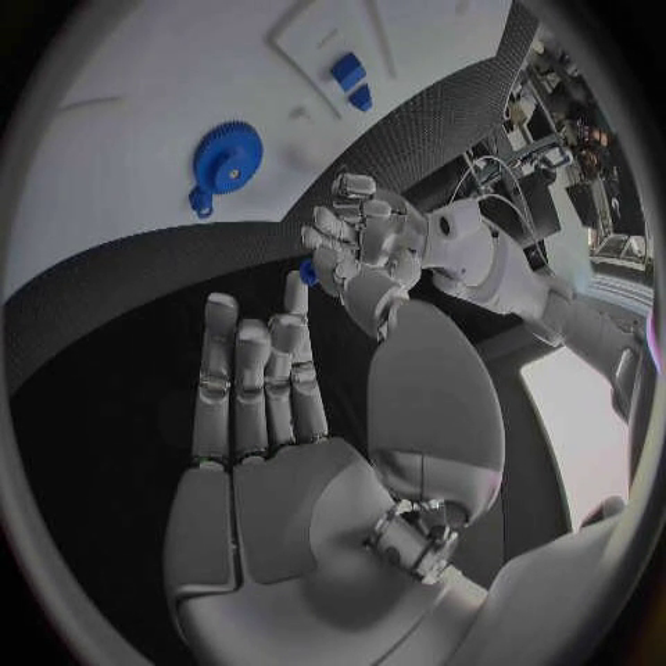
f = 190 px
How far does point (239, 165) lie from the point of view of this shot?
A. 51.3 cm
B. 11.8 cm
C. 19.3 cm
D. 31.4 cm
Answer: B
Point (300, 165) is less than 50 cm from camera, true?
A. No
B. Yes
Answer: B
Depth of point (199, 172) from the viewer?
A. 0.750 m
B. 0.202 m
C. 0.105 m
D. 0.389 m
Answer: C
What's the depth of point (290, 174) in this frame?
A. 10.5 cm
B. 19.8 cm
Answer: B
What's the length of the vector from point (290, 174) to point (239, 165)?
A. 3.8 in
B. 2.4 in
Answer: A
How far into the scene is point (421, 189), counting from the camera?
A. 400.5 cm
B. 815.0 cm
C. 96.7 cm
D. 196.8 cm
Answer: C
